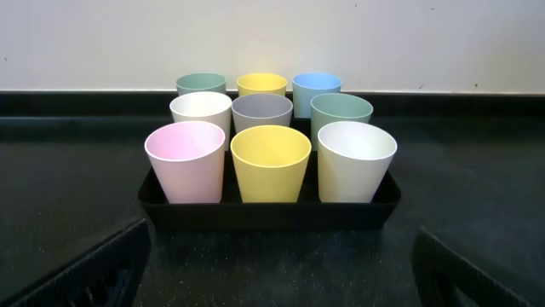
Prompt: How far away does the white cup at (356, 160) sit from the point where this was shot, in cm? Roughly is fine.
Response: 24 cm or so.

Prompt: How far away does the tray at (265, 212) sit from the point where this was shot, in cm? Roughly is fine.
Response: 27 cm or so.

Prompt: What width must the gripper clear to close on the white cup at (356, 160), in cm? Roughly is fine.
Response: Maybe 7 cm.

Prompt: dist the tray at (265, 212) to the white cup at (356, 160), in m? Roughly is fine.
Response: That's roughly 0.10 m.

